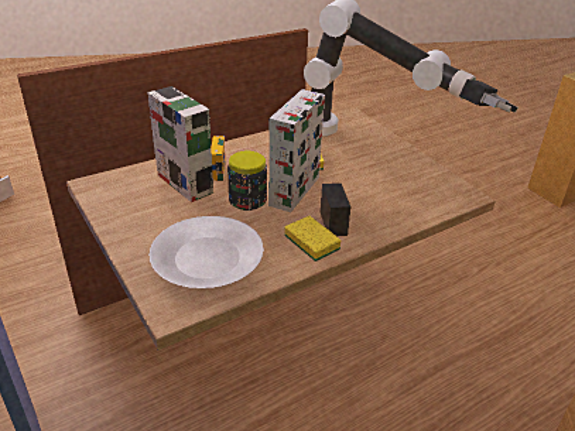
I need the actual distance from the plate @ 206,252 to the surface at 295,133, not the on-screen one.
1 ft
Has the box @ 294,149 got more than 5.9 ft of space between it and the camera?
No
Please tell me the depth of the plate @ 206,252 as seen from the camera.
4 ft
